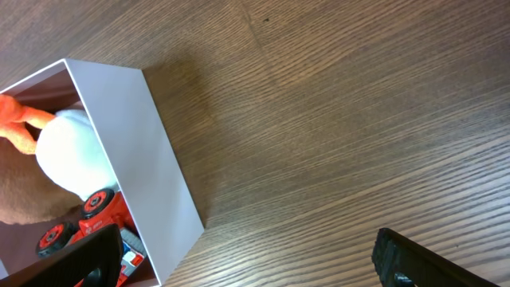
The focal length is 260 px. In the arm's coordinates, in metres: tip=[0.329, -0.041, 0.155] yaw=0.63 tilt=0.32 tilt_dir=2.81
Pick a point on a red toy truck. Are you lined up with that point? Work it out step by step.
Red toy truck: pixel (105, 211)
Where the gripper would land: (285, 149)
Gap right in the image: about -0.151 m
Gap up in the image: about -0.047 m
Image right, in the arm's axes = (cos(yaw), sin(yaw)) = (cos(0.63), sin(0.63)) = (0.808, 0.589)
Image up, in the arm's axes = (-sin(yaw), cos(yaw)) = (-0.589, 0.808)
Move = gap right * image right + gap up * image up = -0.151 * (0.808, 0.589) + (-0.047) * (-0.589, 0.808) = (-0.094, -0.127) m
Target = tip + move = (0.329, -0.041) + (-0.094, -0.127) = (0.235, -0.168) m
Length of the move = sqrt((-0.094)^2 + (-0.127)^2) = 0.158 m
Lined up (within 0.02 m)? 0.158 >= 0.02, so no
